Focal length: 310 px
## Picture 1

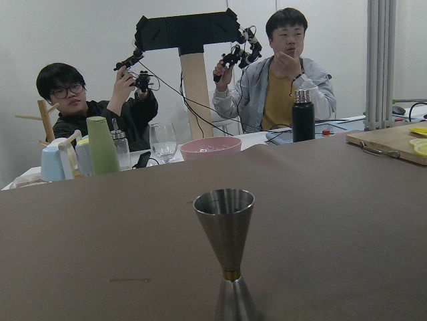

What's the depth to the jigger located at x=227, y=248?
9.1 inches
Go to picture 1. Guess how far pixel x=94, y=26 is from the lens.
93.4 inches
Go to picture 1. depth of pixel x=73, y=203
23.5 inches
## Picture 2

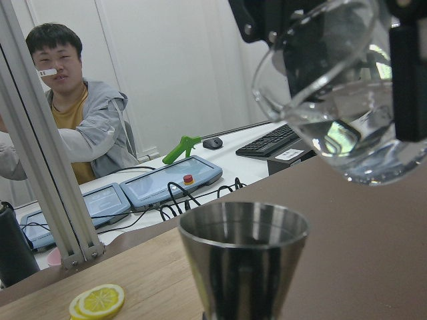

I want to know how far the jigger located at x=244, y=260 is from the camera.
5.7 inches
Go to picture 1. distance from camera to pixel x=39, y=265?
15.7 inches
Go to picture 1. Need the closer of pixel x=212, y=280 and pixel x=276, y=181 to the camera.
pixel x=212, y=280
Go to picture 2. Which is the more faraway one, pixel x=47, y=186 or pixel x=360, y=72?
pixel x=47, y=186
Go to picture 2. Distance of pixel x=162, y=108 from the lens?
101.9 inches
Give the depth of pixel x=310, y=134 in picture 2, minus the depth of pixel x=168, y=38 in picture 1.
-44.5 inches
